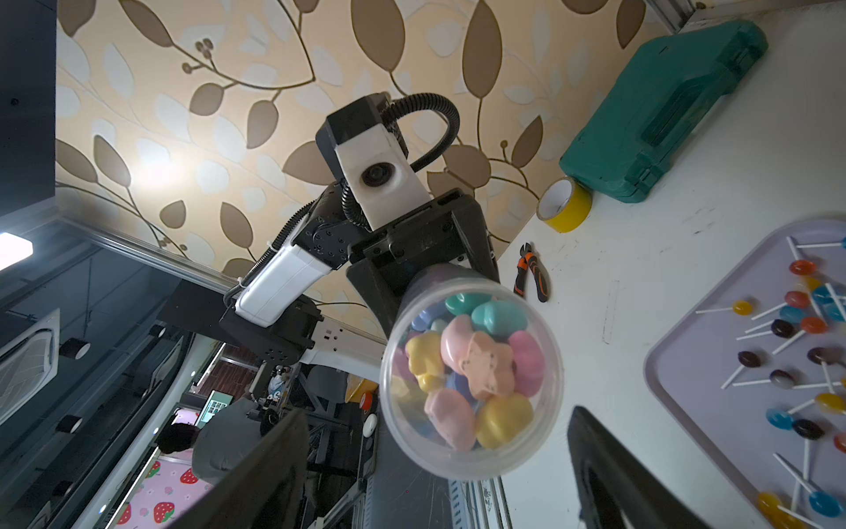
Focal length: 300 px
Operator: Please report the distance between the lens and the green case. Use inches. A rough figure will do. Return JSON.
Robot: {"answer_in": 16}
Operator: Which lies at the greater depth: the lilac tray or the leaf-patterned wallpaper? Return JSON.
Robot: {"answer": "leaf-patterned wallpaper"}
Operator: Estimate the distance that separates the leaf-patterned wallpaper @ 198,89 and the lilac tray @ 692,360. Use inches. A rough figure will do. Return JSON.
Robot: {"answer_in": 35}
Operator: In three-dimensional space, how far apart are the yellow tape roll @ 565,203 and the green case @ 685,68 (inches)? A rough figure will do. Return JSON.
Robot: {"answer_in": 9}
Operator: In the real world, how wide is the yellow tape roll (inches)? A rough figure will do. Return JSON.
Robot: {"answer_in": 4}
